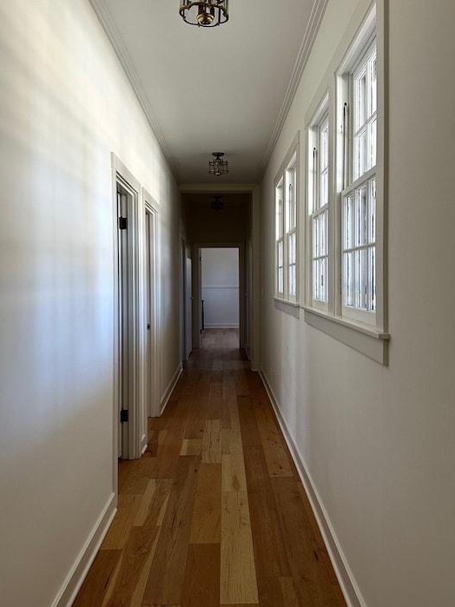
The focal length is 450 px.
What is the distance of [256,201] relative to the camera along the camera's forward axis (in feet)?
20.6

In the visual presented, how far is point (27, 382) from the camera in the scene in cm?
143

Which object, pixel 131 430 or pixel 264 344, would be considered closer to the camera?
pixel 131 430

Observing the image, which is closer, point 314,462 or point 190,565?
point 190,565

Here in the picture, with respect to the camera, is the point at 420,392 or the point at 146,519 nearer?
the point at 420,392

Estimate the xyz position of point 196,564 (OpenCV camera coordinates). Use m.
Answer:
(-0.14, 1.17, 2.07)

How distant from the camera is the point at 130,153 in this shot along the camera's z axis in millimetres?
3063

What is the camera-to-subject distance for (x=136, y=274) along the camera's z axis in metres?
3.27

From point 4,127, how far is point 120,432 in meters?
2.44

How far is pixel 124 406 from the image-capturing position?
3240 millimetres

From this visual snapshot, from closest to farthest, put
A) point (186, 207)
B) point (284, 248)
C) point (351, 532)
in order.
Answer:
1. point (351, 532)
2. point (284, 248)
3. point (186, 207)

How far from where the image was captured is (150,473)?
119 inches

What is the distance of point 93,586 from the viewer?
1924mm

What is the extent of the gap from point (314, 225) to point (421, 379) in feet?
5.80

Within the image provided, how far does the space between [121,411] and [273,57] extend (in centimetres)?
257

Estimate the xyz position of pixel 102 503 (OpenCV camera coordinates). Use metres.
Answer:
(-0.63, 1.00, 2.31)

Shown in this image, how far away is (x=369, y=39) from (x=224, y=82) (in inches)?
63.6

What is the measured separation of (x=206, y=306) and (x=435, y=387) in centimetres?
1151

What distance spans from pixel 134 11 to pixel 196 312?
21.2 ft

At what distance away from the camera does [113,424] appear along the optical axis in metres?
2.53

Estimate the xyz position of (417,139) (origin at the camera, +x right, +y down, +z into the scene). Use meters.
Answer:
(0.49, -0.42, 1.14)

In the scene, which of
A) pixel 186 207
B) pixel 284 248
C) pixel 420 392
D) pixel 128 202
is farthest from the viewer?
pixel 186 207

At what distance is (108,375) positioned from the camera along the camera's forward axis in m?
2.43
